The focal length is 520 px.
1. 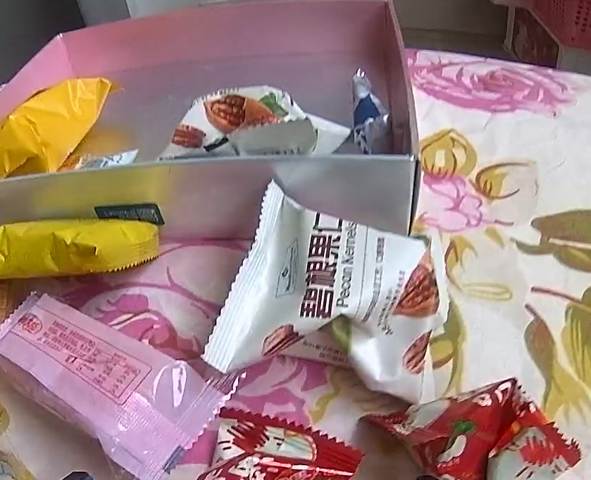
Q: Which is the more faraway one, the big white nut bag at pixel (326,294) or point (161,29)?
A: Point (161,29)
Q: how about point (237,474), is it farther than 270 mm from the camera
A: No
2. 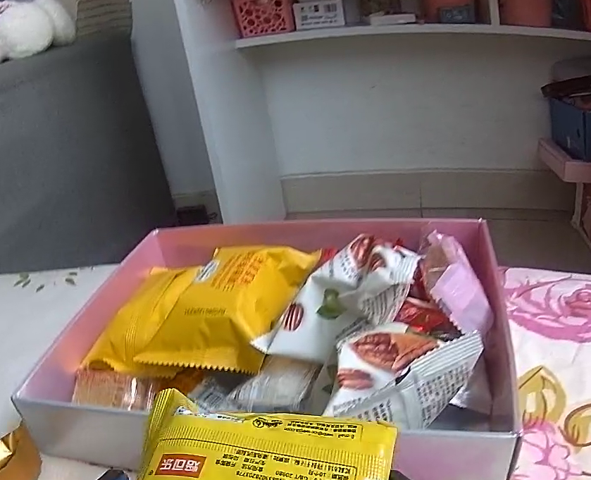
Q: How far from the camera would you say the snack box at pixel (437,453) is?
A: 189 mm
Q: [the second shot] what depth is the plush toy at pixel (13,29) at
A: 730 mm
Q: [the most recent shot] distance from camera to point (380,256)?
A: 241 mm
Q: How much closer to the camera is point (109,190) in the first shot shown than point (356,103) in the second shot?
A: 932 mm
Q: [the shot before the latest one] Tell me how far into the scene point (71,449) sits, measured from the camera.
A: 170 mm
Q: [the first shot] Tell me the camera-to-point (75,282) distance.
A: 227 mm
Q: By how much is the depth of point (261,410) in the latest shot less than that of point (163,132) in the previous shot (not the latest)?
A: 72 mm
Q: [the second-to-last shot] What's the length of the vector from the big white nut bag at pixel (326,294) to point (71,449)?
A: 110 mm
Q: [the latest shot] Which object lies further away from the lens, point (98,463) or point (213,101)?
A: Point (213,101)
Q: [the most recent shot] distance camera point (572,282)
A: 345 mm
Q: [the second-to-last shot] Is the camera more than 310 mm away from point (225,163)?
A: No
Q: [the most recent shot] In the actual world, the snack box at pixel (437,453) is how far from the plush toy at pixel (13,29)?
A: 868 mm
